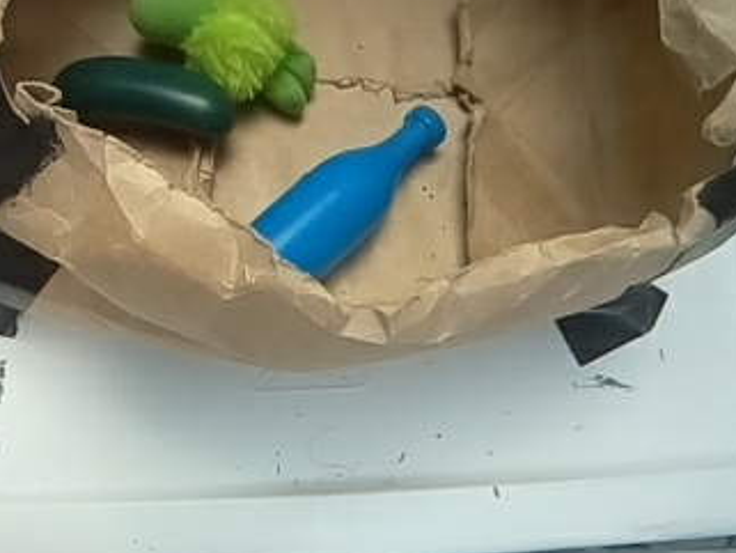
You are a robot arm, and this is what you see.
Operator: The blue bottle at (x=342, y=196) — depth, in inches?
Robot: 11.0
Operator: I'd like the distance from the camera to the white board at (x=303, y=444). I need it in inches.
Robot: 11.1
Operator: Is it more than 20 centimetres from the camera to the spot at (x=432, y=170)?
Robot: yes
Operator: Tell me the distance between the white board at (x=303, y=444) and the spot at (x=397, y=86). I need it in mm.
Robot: 148
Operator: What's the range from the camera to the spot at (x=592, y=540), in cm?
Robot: 29.3
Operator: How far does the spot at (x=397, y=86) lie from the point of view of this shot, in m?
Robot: 0.320
